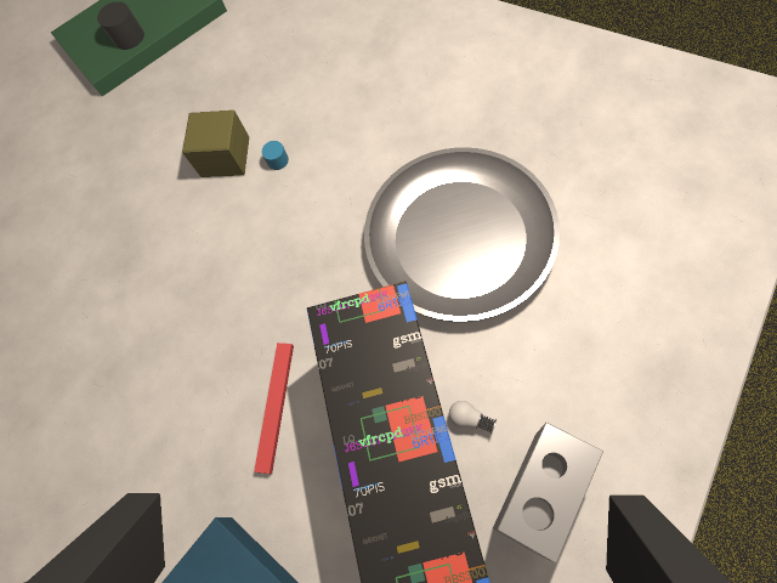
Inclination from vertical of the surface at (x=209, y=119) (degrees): 90
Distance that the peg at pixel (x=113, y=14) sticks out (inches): 1
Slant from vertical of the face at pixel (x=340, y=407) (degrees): 90
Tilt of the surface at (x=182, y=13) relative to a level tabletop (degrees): 1
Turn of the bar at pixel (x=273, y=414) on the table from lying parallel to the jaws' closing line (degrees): 84
